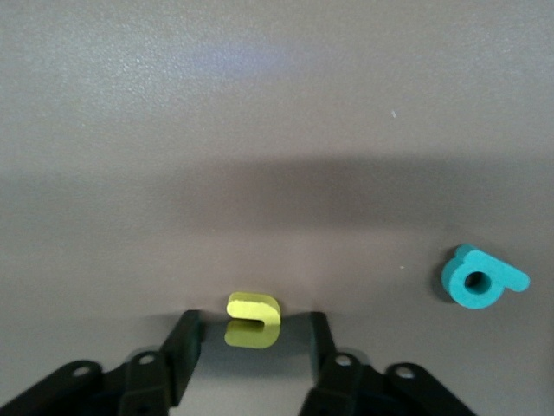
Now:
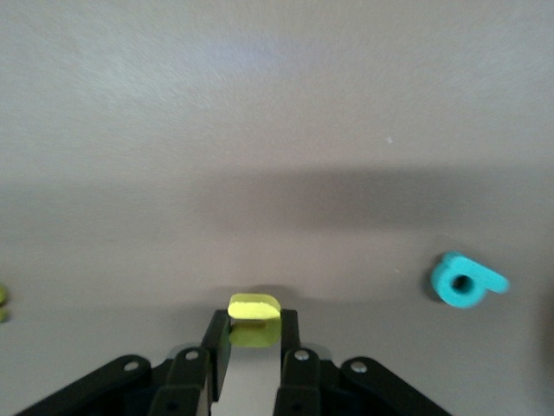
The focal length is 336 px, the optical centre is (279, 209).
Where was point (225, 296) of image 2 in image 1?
[206, 301]
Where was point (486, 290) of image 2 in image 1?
[504, 289]
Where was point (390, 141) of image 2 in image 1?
[394, 117]
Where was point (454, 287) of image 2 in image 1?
[467, 285]
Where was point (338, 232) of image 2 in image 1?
[334, 224]
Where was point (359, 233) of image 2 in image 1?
[359, 225]
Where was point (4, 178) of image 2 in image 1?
out of view
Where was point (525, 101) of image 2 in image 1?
out of view
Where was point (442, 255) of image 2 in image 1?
[455, 249]
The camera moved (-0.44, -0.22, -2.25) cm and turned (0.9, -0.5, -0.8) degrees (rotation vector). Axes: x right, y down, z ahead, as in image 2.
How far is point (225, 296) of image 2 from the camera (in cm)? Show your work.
Match in image 1: (206, 301)
Lens distortion: small
Corrected for the turn = (206, 301) rotated by (-0.9, 0.5, 0.8) degrees = (207, 306)
Parallax in x = 207 - 225 = -18 px
Pixels from centre = 207 - 279 = -72 px
Depth = (focal length × move right - pixels from centre × move ahead) / parallax = (336 × (-0.44) - (-72) × (-2.25)) / (-18) = (-147.84 - 162) / (-18) = -309.84 / (-18) = 17.2 cm
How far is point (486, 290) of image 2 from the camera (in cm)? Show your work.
Match in image 1: (504, 289)
Lens distortion: small
Corrected for the turn = (504, 289) rotated by (-0.9, 0.5, 0.8) degrees = (508, 298)
Parallax in x = 508 - 486 = 22 px
Pixels from centre = 508 - 279 = 229 px
Depth = (focal length × move right - pixels from centre × move ahead) / parallax = (336 × (-0.44) - 229 × (-2.25)) / 22 = (-147.84 - (-515.25)) / 22 = 367.41 / 22 = 16.7 cm
